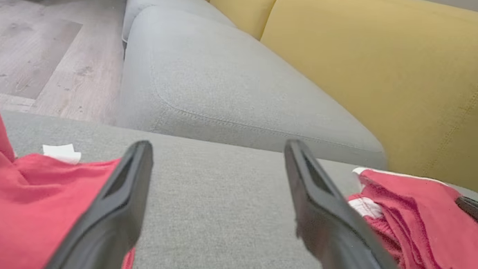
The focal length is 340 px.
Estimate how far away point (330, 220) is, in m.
0.078
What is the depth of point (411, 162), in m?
0.754
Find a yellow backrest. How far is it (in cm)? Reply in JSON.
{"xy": [447, 77], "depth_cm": 71.0}
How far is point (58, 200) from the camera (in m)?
0.229
